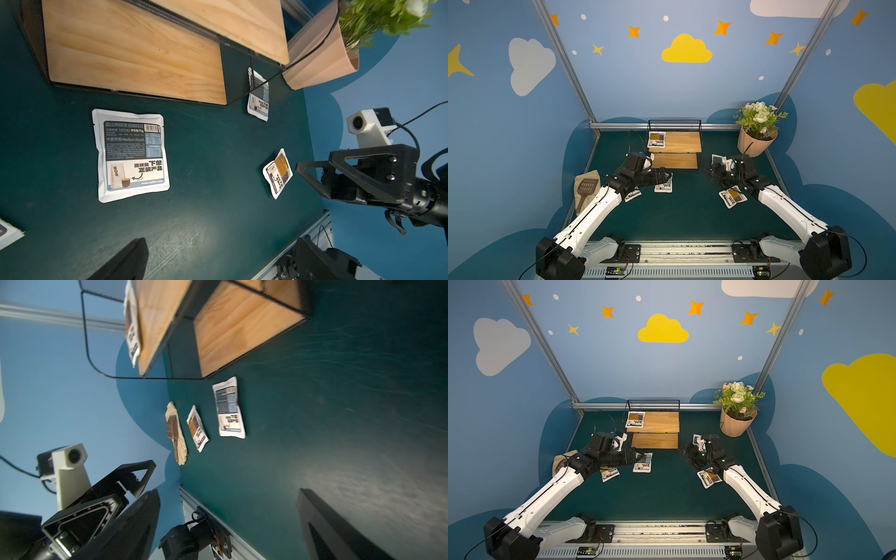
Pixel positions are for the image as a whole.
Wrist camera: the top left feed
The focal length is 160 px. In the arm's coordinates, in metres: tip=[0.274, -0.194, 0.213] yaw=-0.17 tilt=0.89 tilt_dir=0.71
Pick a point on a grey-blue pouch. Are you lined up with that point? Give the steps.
Grey-blue pouch: at (132, 155)
Where the gripper would land if lowered straight down: (143, 201)
Error right in the picture: about -0.024 m
Error up in the picture: about 0.066 m
Picture right, in the arm's axes = (cos(yaw), sin(yaw)) = (cos(-0.17), sin(-0.17)) = (0.986, -0.169)
Picture up, in the arm's axes = (-sin(yaw), cos(yaw)) = (0.169, 0.986)
Move = error right * picture right + error up * picture up = -0.024 * (0.986, -0.169) + 0.066 * (0.169, 0.986) = (-0.013, 0.069) m
Goal = tip + move = (0.274, -0.194) + (-0.013, 0.069) = (0.261, -0.125) m
Distance to move = sqrt((-0.013)^2 + 0.069^2) = 0.070 m
Lined up (within 0.02 m)? 0.070 >= 0.02, so no
